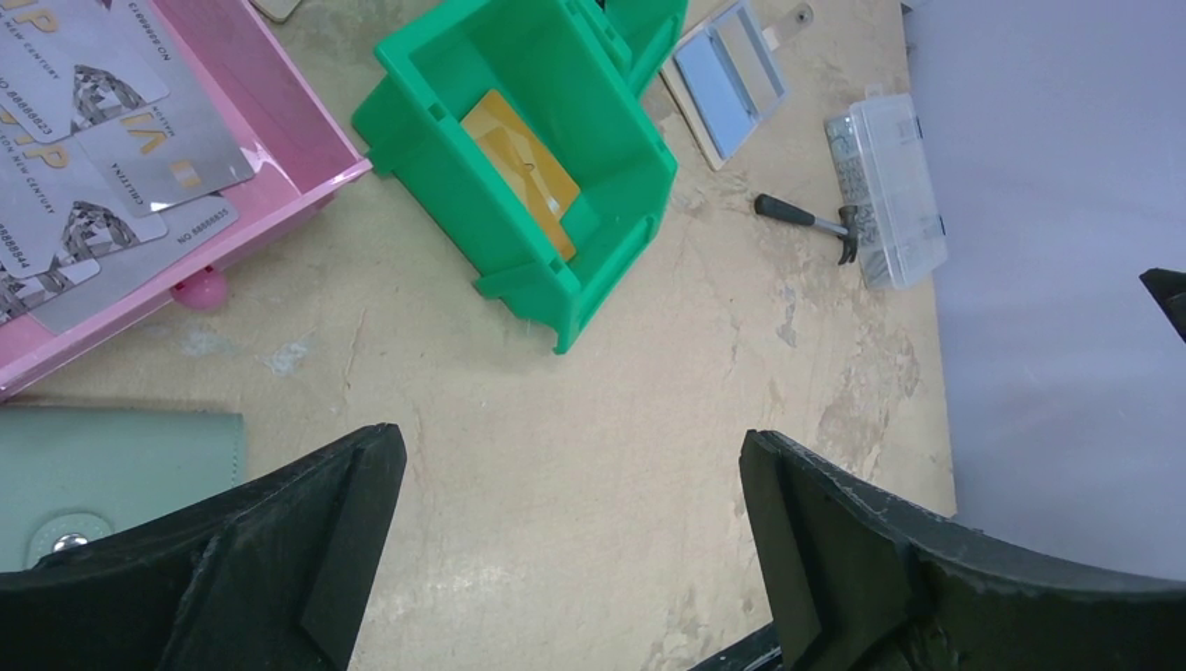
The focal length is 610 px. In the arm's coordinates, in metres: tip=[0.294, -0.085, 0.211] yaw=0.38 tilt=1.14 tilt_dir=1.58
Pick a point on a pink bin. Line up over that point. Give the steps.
Pink bin: pixel (311, 161)
Going straight down, the gripper lands at: (335, 439)
Error right in the image ≈ -0.033 m
Error up in the image ≈ 0.123 m
Image right, in the arm's axes = (cos(yaw), sin(yaw)) = (cos(0.38), sin(0.38)) = (0.929, 0.371)
Image up, in the arm's axes = (-sin(yaw), cos(yaw)) = (-0.371, 0.929)
Move = error right × image right + error up × image up = -0.033 × (0.929, 0.371) + 0.123 × (-0.371, 0.929) = (-0.076, 0.102) m
New position = tip + move = (0.294, -0.085) + (-0.076, 0.102) = (0.218, 0.017) m
Distance to move = √((-0.076)² + 0.102²) = 0.127 m
Already lined up (within 0.02 m)? 0.127 ≥ 0.02, so no
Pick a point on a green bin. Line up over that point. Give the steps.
Green bin: pixel (516, 48)
Going straight down, the gripper lands at: (335, 439)
Error right in the image ≈ 0.071 m
Error up in the image ≈ 0.228 m
Image right, in the arm's axes = (cos(yaw), sin(yaw)) = (cos(0.38), sin(0.38)) = (0.929, 0.371)
Image up, in the arm's axes = (-sin(yaw), cos(yaw)) = (-0.371, 0.929)
Move = error right × image right + error up × image up = 0.071 × (0.929, 0.371) + 0.228 × (-0.371, 0.929) = (-0.019, 0.238) m
New position = tip + move = (0.294, -0.085) + (-0.019, 0.238) = (0.275, 0.153) m
Distance to move = √((-0.019)² + 0.238²) = 0.239 m
Already lined up (within 0.02 m)? 0.239 ≥ 0.02, so no
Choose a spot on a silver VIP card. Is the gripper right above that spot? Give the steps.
Silver VIP card: pixel (76, 80)
Going straight down, the gripper lands at: (335, 439)
Error right in the image ≈ -0.117 m
Error up in the image ≈ 0.144 m
Image right, in the arm's axes = (cos(yaw), sin(yaw)) = (cos(0.38), sin(0.38)) = (0.929, 0.371)
Image up, in the arm's axes = (-sin(yaw), cos(yaw)) = (-0.371, 0.929)
Move = error right × image right + error up × image up = -0.117 × (0.929, 0.371) + 0.144 × (-0.371, 0.929) = (-0.162, 0.090) m
New position = tip + move = (0.294, -0.085) + (-0.162, 0.090) = (0.132, 0.005) m
Distance to move = √((-0.162)² + 0.090²) = 0.185 m
Lined up (within 0.02 m)? 0.185 ≥ 0.02, so no
